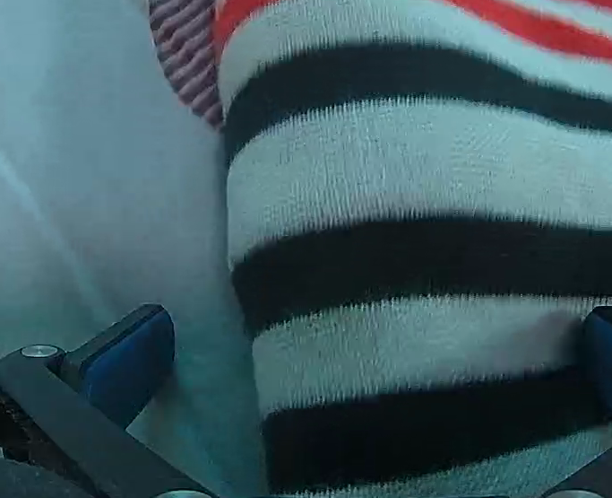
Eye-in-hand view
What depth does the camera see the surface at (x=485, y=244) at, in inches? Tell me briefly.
The camera sees the surface at (x=485, y=244) at a depth of 5 inches.
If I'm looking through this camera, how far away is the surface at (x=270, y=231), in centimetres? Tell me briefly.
The camera sees the surface at (x=270, y=231) at a depth of 14 centimetres.
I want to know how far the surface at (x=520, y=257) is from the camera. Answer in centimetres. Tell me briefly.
The surface at (x=520, y=257) appears at a camera distance of 13 centimetres.
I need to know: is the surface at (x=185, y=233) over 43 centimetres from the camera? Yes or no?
no
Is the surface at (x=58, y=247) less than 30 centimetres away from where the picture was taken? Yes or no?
yes
